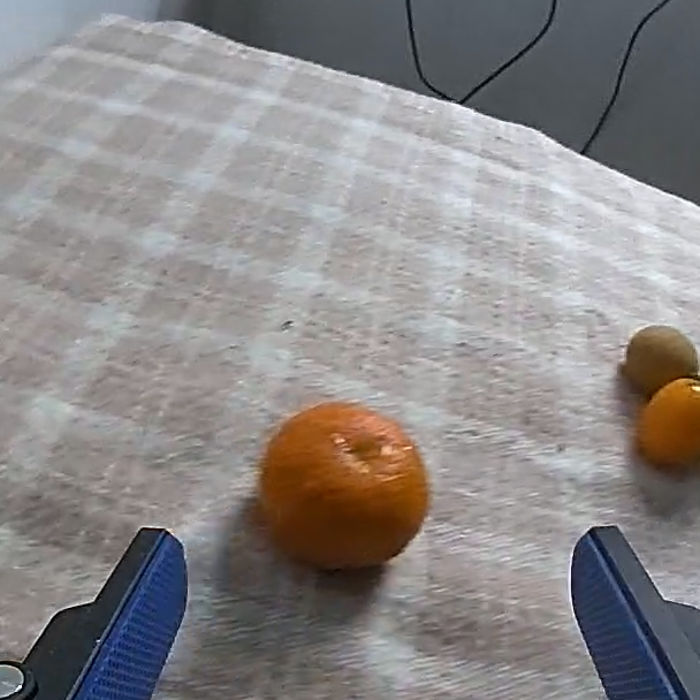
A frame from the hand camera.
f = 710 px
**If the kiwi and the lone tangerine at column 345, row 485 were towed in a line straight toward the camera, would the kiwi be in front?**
no

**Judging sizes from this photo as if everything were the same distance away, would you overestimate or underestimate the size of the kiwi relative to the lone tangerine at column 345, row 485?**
underestimate

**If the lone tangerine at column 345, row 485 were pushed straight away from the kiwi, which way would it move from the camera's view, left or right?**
left

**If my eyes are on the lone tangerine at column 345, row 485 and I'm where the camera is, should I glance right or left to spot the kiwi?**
right

